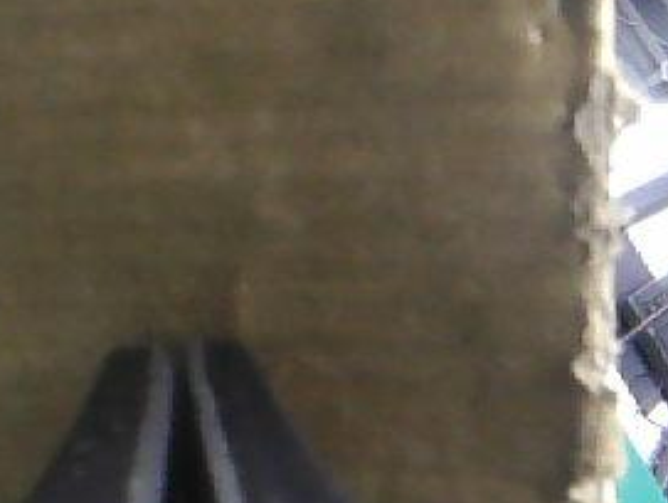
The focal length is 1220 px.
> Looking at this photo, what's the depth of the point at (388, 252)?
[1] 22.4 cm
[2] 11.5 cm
2
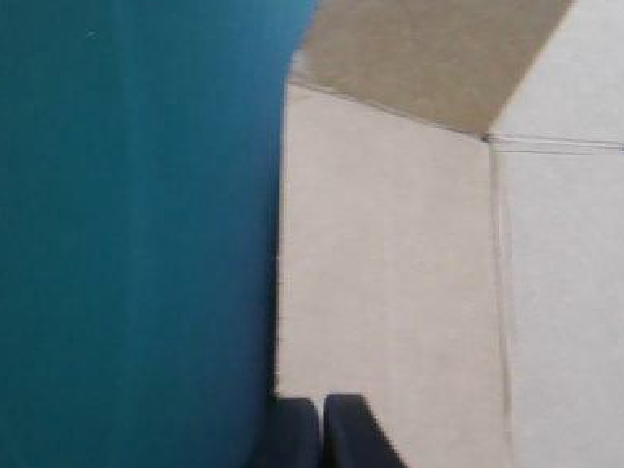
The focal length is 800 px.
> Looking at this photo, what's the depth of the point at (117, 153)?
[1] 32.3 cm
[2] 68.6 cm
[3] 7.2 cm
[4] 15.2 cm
1
